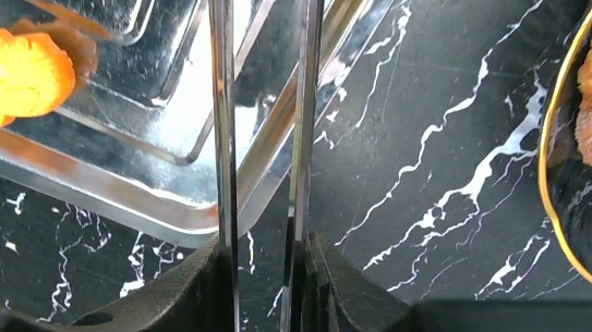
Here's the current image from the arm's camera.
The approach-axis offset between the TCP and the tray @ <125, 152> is 0.07 meters.
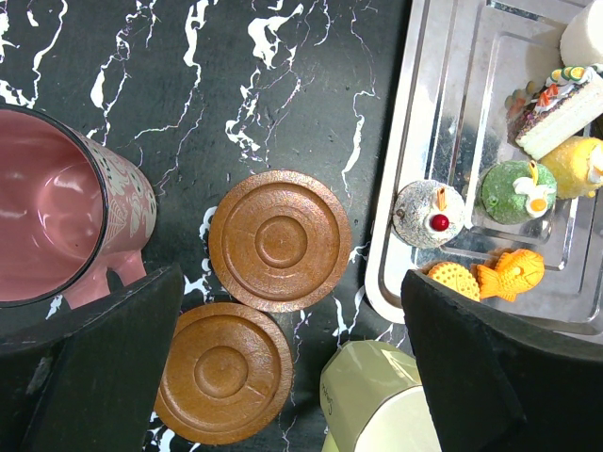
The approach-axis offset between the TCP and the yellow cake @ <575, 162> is 0.16 meters.
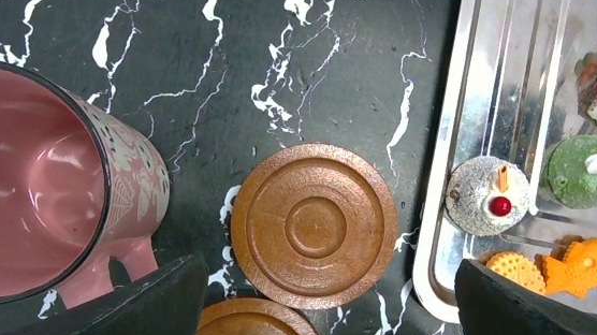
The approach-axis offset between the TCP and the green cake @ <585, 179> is 0.12 meters.
